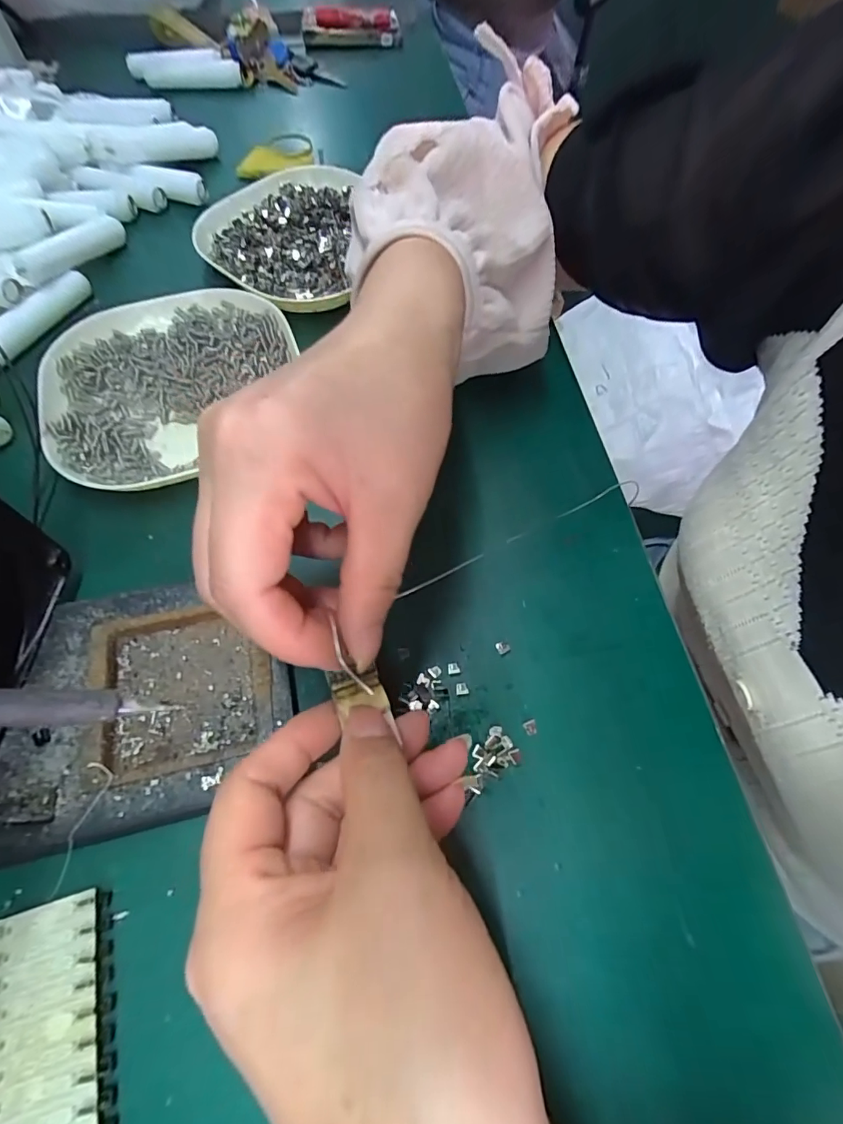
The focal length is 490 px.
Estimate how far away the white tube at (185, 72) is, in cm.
47.1
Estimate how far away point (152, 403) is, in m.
0.275
